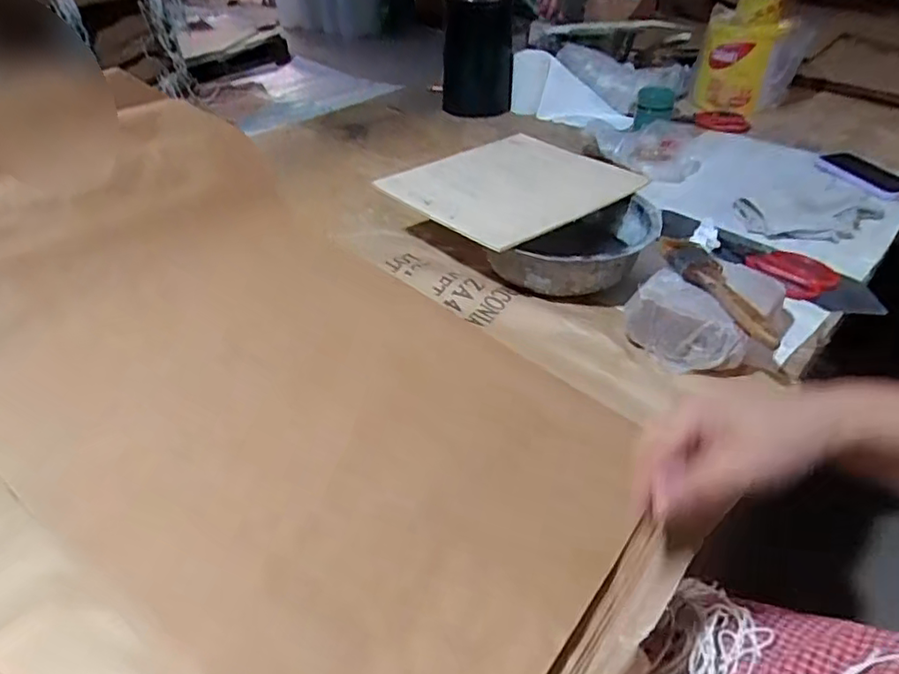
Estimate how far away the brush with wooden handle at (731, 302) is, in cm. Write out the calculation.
Edges: (664, 238), (780, 340)
Physical size ≈ 15.0 cm
Size in pixels = √((780 − 664)² + (340 − 238)²) = 154 px
Focal length ≈ 590 px
Distance = focal length × physical size ÷ size in pixels = 590 × 15.0 ÷ 154 = 57.5 cm
